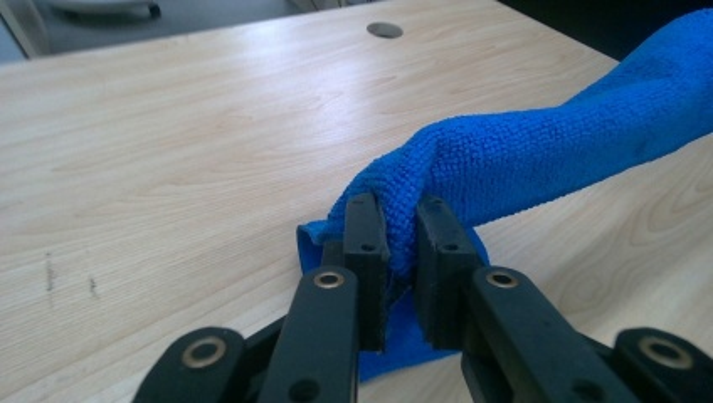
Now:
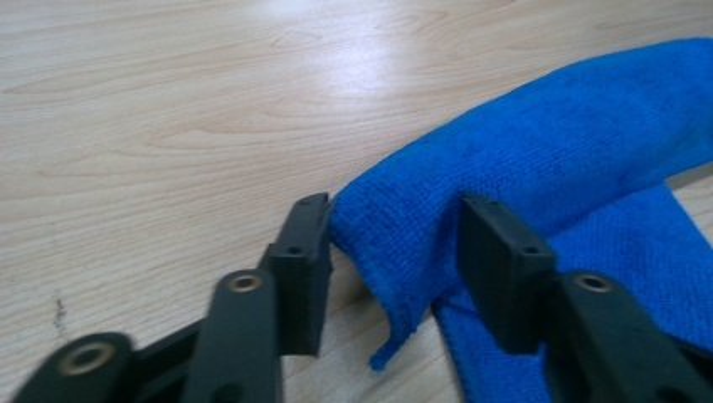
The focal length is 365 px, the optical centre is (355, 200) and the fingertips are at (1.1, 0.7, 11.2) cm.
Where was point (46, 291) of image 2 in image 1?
[84, 275]
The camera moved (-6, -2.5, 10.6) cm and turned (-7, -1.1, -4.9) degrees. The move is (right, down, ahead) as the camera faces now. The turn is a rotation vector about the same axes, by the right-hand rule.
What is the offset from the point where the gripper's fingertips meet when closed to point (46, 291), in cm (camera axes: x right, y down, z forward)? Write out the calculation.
In image 1: (84, 275)
Lens distortion: small
With the camera's turn undone = (84, 275) rotated by (7, 1.1, 4.9) degrees = (95, 206)
Disparity in y = 206 - 291 = -85 px
Pixels from centre = 206 - 200 = 6 px
Depth = (focal length * move down - pixels from centre * move ahead) / disparity = (365 * (-2.5) - 6 * 10.6) / (-85) = (-912.5 - 63.6) / (-85) = -976.1 / (-85) = 11.5 cm
Right of the camera = (x - centre x) * depth / focal length = (46 - 355) * 11.5 / 365 = -9.7 cm
Down from the camera = (y - centre y) * depth / focal length = (291 - 200) * 11.5 / 365 = 2.9 cm
From the fingertips = (right, down, depth) - fingertips = (-9.7, 2.9, 11.5) - (1.1, 0.7, 11.2) = (-10.8, 2.2, 0.3) cm
Is that point where the fingertips would close? no
